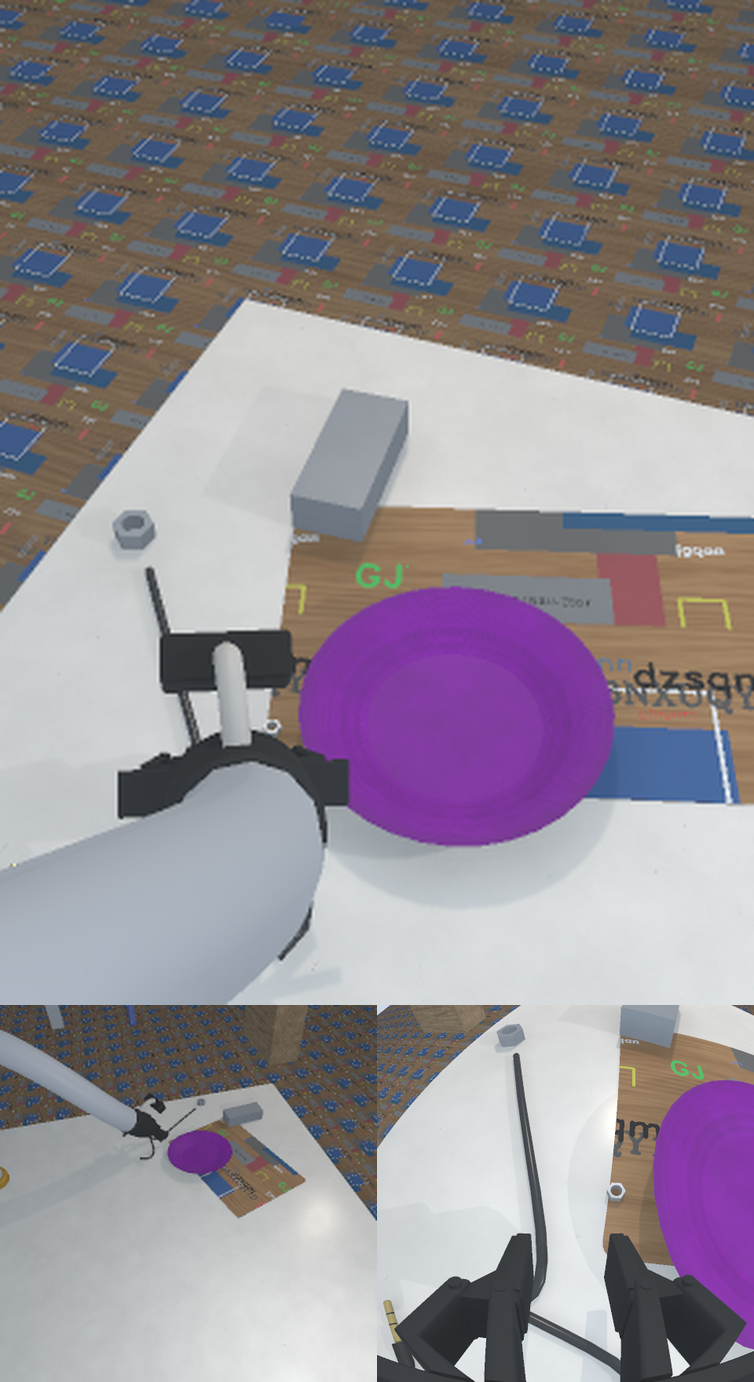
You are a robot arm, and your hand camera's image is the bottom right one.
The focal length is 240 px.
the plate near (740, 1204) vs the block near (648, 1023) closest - The plate.
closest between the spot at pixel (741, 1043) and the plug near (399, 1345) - The plug near (399, 1345).
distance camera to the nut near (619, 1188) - 5.6 inches.
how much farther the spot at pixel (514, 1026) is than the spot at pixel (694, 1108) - 2.7 inches.
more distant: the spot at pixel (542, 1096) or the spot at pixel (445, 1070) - The spot at pixel (445, 1070).
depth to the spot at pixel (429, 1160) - 6.6 inches.
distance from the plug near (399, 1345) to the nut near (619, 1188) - 6.8 inches.
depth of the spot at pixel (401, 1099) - 47.0 inches.
